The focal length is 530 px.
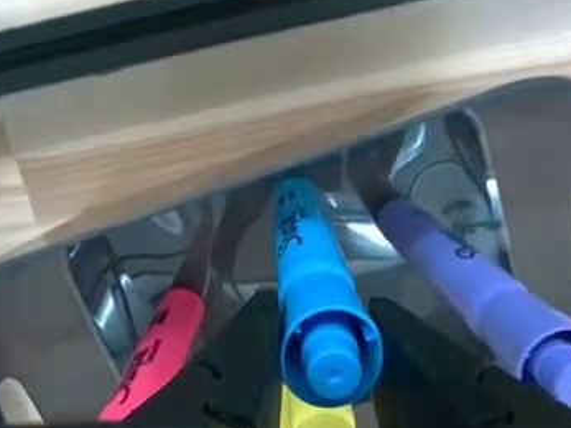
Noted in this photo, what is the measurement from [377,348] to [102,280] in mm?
161

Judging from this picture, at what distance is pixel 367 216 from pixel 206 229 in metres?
0.066

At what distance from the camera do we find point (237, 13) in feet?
0.588

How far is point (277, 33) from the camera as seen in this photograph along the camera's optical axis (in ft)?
0.657

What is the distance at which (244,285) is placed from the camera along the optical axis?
0.737ft

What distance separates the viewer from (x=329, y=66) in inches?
8.02

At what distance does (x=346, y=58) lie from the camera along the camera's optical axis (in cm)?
20.3

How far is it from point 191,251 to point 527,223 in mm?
140

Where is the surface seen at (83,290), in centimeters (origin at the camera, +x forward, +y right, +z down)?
(22.3, -8.5, 3.2)

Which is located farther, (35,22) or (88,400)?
(88,400)

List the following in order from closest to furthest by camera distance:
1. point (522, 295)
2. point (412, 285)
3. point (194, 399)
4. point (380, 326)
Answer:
1. point (194, 399)
2. point (380, 326)
3. point (522, 295)
4. point (412, 285)

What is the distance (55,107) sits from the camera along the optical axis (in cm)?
20.5

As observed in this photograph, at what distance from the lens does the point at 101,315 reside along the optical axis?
22.6 centimetres

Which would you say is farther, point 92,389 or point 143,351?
point 92,389

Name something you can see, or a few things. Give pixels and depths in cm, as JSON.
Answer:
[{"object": "bright blue marker", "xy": [313, 311], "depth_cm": 9.1}]

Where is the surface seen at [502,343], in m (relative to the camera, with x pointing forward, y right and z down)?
(0.112, 0.046, 0.027)

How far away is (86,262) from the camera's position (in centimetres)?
21.9

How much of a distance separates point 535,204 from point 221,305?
137 mm
